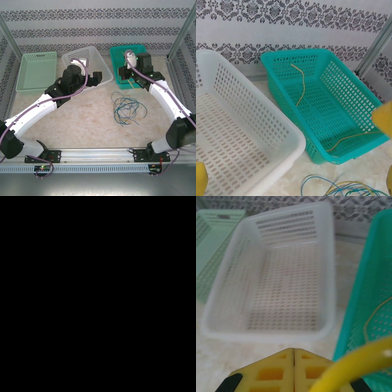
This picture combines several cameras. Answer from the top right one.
> How far are the gripper fingertips from the white basket located at x=252, y=109? Answer in a sentence.
The gap between the jaw tips and the white basket located at x=252, y=109 is about 336 millimetres.
